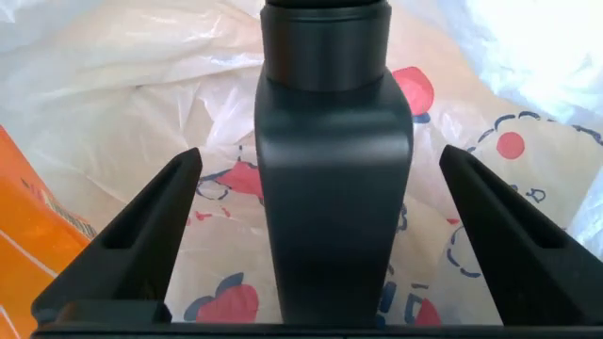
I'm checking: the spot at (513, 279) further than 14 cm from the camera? No.
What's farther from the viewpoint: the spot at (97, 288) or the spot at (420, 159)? The spot at (420, 159).
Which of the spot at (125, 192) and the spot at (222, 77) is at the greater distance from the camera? The spot at (222, 77).
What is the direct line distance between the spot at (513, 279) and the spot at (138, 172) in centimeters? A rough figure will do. 20 cm.
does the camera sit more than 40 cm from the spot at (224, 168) No.
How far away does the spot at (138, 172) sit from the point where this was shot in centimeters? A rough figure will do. 20 cm.
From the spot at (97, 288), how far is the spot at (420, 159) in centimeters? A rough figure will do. 14 cm.
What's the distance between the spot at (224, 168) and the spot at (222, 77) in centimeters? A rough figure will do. 6 cm.
